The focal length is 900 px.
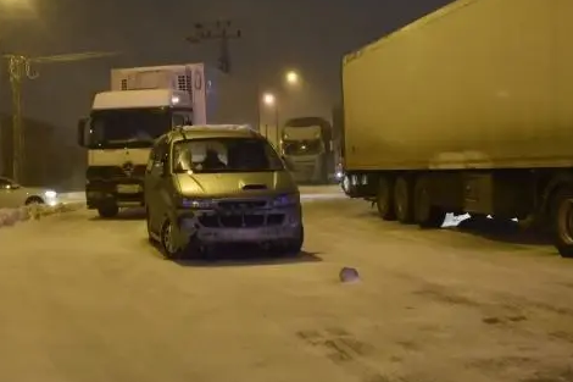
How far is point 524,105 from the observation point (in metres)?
13.6

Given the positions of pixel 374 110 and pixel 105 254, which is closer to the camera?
pixel 105 254

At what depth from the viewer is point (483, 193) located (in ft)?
51.1

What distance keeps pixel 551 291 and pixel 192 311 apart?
12.7 feet

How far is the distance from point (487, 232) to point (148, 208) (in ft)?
21.4

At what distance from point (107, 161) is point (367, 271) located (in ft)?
39.2

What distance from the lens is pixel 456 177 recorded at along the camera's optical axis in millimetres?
16846

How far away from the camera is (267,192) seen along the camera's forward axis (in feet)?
41.8

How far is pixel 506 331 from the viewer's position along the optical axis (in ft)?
24.8

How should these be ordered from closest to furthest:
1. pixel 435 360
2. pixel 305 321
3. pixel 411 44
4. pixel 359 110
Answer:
pixel 435 360 < pixel 305 321 < pixel 411 44 < pixel 359 110

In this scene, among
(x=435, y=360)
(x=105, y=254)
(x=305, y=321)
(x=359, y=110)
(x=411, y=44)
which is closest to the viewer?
(x=435, y=360)

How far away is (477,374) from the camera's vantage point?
20.2 feet

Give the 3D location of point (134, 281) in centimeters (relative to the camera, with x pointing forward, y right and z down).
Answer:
(1084, -182, 108)

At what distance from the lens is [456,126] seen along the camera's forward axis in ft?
53.7

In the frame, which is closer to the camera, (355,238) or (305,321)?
(305,321)

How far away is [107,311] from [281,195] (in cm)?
447

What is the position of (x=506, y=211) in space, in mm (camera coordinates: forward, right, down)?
(14968, 3652, 344)

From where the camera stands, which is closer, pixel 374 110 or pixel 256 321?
pixel 256 321

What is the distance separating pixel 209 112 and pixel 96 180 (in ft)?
16.5

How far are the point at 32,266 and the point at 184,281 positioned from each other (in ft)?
9.49

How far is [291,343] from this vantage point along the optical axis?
7.25 m

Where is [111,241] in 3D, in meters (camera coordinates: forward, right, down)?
(16.25, -3.15, 0.90)

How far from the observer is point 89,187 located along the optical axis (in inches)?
868
